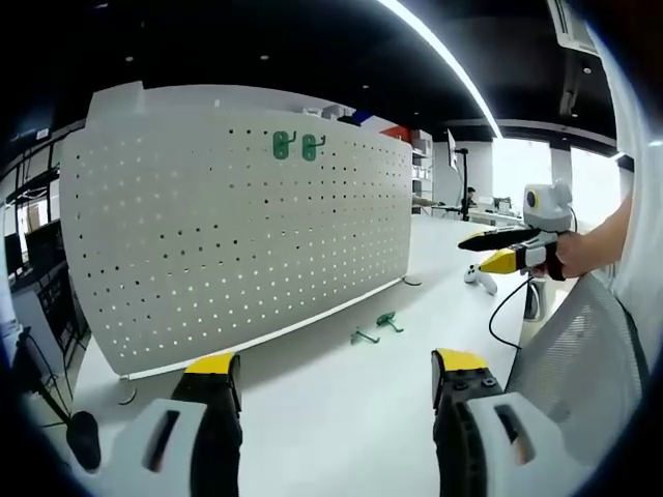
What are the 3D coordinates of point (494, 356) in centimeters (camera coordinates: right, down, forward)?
(27.0, 17.5, 26.5)

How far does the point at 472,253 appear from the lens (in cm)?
82.0

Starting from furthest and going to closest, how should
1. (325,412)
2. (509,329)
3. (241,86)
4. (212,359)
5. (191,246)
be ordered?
1. (241,86)
2. (509,329)
3. (191,246)
4. (325,412)
5. (212,359)

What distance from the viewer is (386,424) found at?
0.633 feet

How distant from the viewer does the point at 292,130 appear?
11.70 inches

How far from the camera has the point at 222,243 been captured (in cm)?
27.3

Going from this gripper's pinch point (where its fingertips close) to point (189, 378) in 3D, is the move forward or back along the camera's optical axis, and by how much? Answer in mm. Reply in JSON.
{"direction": "back", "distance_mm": 58}

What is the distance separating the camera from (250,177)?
27.7 cm

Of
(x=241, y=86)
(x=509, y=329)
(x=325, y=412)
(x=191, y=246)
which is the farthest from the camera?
(x=241, y=86)

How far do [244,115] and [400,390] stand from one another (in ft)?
1.42

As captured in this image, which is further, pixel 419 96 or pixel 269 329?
pixel 419 96

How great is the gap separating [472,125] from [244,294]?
18.320ft

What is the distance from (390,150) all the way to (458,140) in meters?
5.74

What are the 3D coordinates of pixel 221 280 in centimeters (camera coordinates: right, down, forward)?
(-16.2, 3.8, 28.2)

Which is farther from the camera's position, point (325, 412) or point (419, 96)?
point (419, 96)

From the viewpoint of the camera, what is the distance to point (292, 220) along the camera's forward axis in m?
0.34

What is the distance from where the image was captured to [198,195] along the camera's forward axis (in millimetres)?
236

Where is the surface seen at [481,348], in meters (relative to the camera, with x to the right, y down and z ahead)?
(0.256, 0.166, 0.293)

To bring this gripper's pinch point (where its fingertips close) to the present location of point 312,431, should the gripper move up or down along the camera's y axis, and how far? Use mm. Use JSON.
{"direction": "down", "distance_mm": 152}

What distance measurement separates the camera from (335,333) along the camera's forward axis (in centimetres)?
37.5

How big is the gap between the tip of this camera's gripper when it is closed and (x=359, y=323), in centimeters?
29.7

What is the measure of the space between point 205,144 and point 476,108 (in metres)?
5.00

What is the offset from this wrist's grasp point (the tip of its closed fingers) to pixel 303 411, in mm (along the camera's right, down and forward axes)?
(-36, 143, 91)

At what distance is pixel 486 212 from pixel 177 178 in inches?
154.98

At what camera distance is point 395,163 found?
1.557 feet

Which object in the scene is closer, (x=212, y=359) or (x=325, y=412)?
(x=212, y=359)

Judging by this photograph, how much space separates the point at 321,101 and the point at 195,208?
11.602ft
